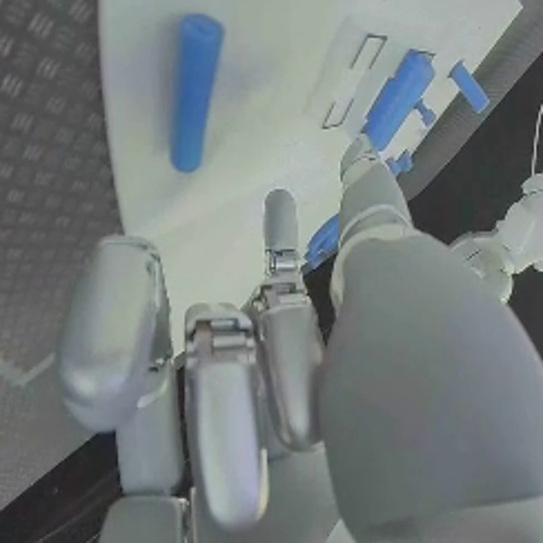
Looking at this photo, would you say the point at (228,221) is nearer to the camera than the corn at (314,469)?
no corn in view

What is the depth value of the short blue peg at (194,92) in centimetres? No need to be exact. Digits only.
10

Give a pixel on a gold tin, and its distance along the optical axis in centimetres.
not in the image

